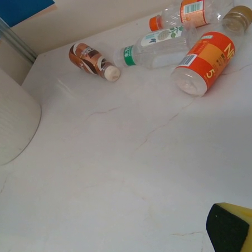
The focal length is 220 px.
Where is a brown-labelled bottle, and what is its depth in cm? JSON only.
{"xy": [90, 58], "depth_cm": 50.9}
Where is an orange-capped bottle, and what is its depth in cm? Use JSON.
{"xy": [187, 12], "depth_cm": 39.6}
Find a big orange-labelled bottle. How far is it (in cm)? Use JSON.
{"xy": [204, 62], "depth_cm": 30.9}
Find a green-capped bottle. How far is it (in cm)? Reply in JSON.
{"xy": [159, 46], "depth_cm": 39.0}
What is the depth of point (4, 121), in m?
0.505
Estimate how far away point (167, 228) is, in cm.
28.2
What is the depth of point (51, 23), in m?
0.694
